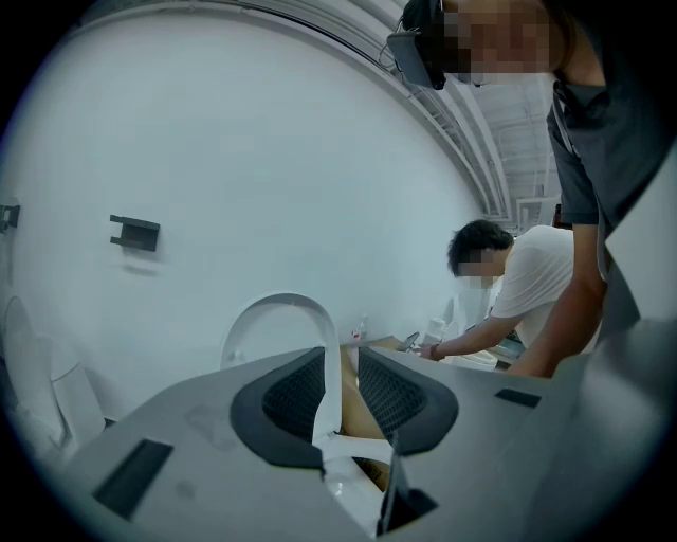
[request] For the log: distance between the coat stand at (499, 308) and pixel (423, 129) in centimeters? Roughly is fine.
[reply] not in the image
[request] Measure pixel (444, 310) to the pale wall at (266, 160), straight line. In centimeters, please. Roughly is fine.
[reply] 182 centimetres
